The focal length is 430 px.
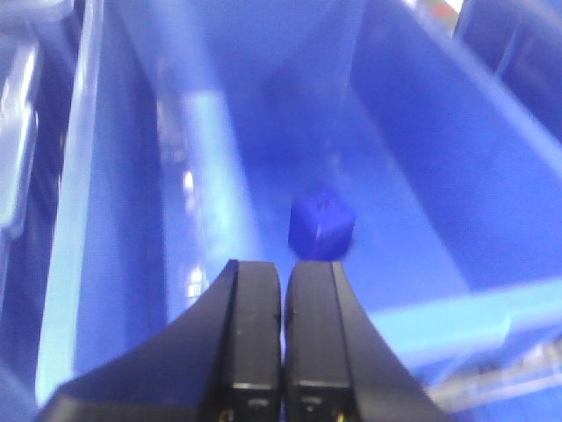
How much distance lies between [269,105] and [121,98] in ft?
0.75

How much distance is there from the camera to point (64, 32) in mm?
430

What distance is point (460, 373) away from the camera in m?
0.36

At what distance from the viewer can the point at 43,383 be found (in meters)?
0.20

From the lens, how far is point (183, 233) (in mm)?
460

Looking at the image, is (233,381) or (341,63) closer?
(233,381)

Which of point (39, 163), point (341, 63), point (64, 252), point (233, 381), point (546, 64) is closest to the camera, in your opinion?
point (233, 381)

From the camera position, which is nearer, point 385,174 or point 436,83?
point 436,83

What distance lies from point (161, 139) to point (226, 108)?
0.10m

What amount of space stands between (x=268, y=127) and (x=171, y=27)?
0.17 m

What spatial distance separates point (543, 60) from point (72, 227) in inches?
18.91

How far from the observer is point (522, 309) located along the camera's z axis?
239 mm

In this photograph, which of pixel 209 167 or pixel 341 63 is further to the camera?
pixel 341 63

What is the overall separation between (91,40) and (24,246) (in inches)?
8.26

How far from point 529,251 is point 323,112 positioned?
13.05 inches

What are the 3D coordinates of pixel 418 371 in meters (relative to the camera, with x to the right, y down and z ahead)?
(0.101, 0.123, 0.302)

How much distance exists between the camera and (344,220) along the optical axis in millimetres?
389

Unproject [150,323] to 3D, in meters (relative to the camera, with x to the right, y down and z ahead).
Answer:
(-0.106, 0.114, 0.383)

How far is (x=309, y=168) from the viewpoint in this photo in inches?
20.89

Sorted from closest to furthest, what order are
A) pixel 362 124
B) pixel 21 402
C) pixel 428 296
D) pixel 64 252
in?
pixel 64 252 → pixel 21 402 → pixel 428 296 → pixel 362 124

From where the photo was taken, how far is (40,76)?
394 millimetres

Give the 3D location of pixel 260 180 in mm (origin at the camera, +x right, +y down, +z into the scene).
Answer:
(-13, -14, 515)

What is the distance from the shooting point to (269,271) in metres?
0.12
